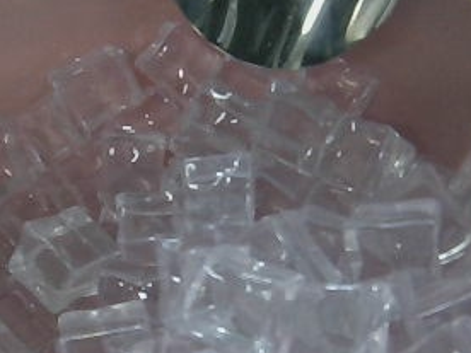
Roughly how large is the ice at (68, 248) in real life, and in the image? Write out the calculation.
Actual size: about 2.9 cm
Edge pixels: (28, 289), (95, 222)
Apparent size = sqrt((95 - 28)^2 + (289 - 222)^2) = 95 px
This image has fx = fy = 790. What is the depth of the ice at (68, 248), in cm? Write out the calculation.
Distance from the camera = focal length * actual size / apparent size = 790 * 2.9 / 95 = 24.1 cm
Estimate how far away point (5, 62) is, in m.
0.25
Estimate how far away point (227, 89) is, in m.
0.25
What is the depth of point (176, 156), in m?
0.25
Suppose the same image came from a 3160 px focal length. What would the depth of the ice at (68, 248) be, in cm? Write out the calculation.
Distance from the camera = focal length * actual size / apparent size = 3160 * 2.9 / 95 = 96.5 cm
